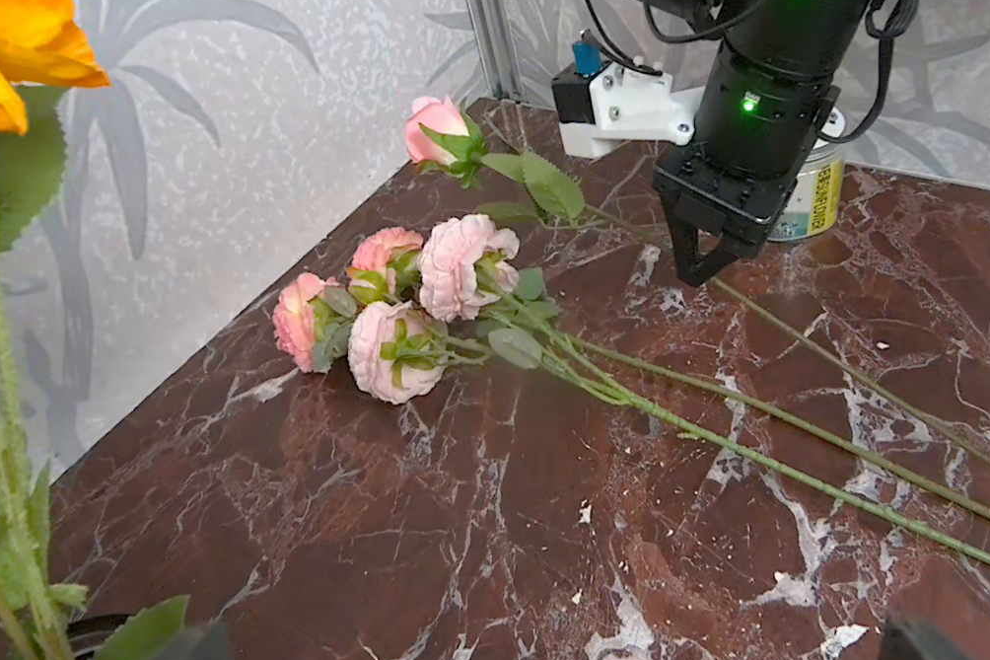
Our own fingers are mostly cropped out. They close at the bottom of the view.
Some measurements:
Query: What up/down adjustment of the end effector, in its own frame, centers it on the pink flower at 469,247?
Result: Down 104 mm
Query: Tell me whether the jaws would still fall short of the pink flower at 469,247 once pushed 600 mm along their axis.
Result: Nope
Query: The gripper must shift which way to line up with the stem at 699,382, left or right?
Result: Right
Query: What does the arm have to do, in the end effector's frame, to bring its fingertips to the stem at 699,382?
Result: Right 105 mm, down 189 mm, forward 336 mm
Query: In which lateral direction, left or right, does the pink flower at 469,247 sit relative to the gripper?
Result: Left
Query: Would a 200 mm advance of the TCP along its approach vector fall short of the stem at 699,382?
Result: Yep
